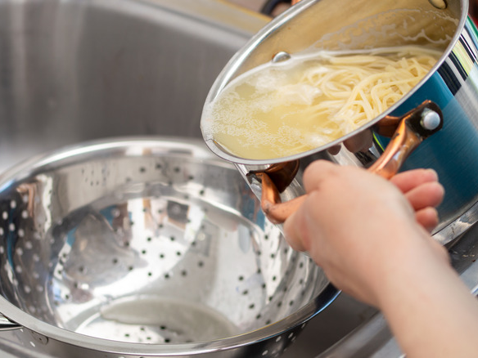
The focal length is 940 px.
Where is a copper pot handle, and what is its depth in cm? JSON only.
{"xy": [382, 166], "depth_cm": 50.4}
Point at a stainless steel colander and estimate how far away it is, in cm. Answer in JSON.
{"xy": [131, 256], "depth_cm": 77.2}
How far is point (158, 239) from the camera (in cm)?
77.7
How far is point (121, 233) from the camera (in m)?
0.775
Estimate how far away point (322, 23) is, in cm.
65.7
